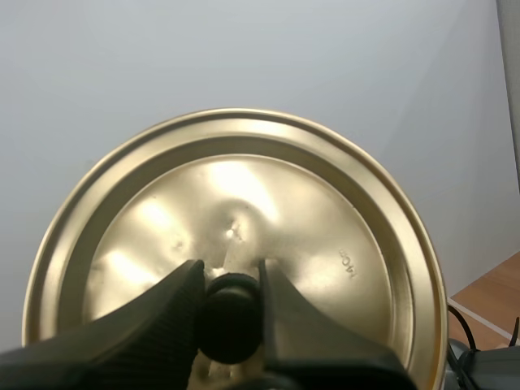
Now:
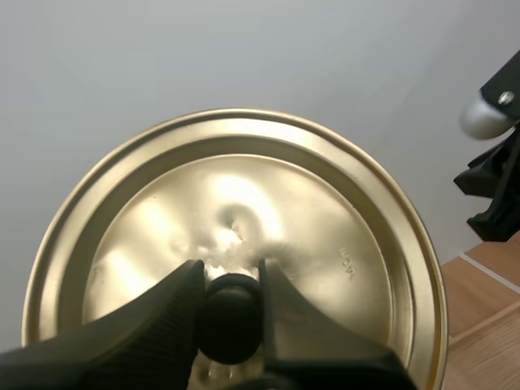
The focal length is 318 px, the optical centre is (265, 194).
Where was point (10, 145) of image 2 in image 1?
[35, 218]
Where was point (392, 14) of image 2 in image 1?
[359, 94]
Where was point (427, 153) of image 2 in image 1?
hidden
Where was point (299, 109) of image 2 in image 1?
hidden
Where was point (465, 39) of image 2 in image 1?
[423, 110]
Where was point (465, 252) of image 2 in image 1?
[451, 296]
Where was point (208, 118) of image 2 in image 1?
moved
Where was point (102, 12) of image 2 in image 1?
[119, 107]
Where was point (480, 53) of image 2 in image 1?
[438, 121]
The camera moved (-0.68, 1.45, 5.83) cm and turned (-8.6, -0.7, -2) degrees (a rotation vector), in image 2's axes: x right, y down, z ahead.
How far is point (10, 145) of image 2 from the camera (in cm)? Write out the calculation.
Match in image 1: (35, 218)
Lens distortion: small
With the camera's turn undone = (35, 218) rotated by (8.6, 0.7, 2) degrees = (41, 162)
Shift in x = 41 - 10 = 31 px
Pixels from centre = 41 - 265 = -224 px
Depth = (focal length × move right - pixels from centre × move ahead) / shift = (318 × (-0.68) - (-224) × 5.83) / 31 = (-216.24 - (-1305.92)) / 31 = 1089.68 / 31 = 35.2 cm
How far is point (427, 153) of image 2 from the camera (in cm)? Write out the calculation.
Match in image 1: hidden, so can't triangulate
Depth ≈ 55.2 cm
